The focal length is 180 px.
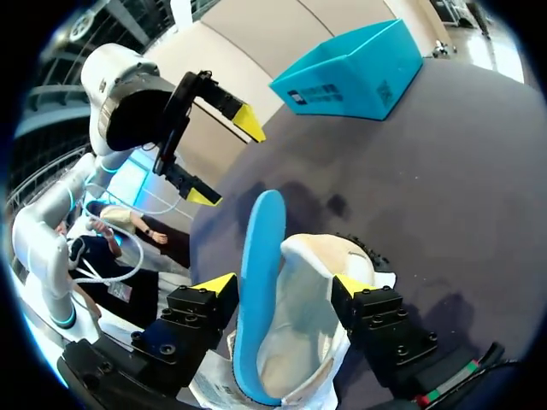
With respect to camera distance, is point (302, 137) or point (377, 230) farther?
point (302, 137)

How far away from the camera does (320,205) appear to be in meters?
0.288

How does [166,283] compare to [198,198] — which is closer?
[198,198]

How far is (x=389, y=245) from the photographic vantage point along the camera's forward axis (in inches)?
7.18

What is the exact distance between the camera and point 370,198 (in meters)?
0.230

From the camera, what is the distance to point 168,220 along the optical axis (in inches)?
66.24

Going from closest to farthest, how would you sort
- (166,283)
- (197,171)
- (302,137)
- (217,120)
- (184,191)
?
(184,191), (302,137), (166,283), (217,120), (197,171)

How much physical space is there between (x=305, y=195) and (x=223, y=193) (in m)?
0.429

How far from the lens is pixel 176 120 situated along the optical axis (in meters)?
0.152

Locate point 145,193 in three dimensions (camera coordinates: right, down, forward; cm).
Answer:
(-143.5, -17.4, 144.1)

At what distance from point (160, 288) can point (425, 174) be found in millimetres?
1068

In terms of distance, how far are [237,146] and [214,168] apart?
1.079ft

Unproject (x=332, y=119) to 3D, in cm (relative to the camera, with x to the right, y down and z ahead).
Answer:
(11.4, -22.3, 39.0)

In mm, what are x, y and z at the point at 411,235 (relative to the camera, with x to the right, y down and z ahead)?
(144, 29, 168)

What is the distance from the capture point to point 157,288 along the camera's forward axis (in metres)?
0.684

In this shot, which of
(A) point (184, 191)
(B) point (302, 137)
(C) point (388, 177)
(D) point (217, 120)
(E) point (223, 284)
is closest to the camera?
(E) point (223, 284)

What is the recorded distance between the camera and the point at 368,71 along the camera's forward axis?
0.685 feet

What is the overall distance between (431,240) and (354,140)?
22.9cm

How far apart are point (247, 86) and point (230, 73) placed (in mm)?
205

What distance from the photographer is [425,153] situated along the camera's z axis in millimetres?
190

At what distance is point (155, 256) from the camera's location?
1632mm

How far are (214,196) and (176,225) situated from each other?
1928mm

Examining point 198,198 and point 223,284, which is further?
point 198,198
